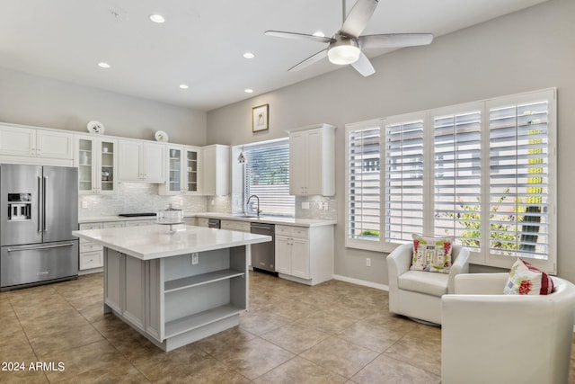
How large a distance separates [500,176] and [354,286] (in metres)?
2.32

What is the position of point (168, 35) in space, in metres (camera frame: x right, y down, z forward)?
(-1.42, -1.86, 3.89)

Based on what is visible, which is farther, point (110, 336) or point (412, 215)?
point (412, 215)

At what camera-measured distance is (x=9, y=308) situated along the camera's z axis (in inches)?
149

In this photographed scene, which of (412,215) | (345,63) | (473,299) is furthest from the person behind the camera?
(412,215)

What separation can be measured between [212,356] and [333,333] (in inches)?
45.0

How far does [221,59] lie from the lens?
4.61 m

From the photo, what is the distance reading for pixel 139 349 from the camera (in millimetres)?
2779

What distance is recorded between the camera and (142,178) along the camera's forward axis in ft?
19.9

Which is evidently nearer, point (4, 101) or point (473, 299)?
point (473, 299)

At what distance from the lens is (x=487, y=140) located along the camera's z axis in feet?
11.5

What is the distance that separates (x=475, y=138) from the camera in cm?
360

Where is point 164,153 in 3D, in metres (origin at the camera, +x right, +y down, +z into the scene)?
(-2.40, -0.76, 6.39)

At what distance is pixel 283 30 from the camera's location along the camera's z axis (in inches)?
150

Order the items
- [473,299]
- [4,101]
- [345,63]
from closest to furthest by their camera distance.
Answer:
1. [473,299]
2. [345,63]
3. [4,101]

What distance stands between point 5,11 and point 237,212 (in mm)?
4587

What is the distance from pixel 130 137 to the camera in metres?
6.27

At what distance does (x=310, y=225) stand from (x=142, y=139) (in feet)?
12.4

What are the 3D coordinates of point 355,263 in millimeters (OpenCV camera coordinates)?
(992, 1051, 4781)

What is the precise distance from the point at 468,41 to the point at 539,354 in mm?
3260

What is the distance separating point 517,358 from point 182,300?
2.55m

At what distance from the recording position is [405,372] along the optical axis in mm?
2434
